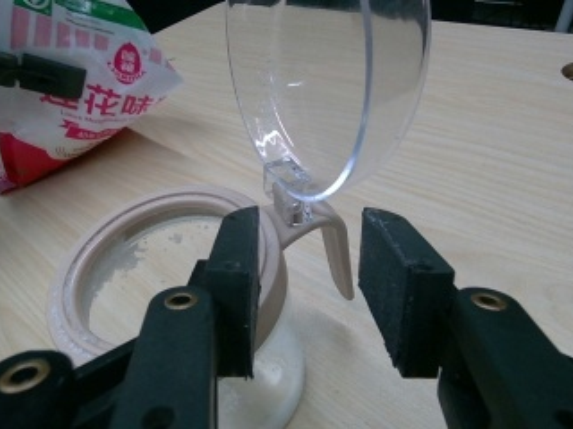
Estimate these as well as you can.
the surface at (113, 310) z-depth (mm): 133
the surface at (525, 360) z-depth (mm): 56
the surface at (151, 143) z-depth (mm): 360
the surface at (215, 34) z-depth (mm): 548
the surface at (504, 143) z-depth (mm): 296
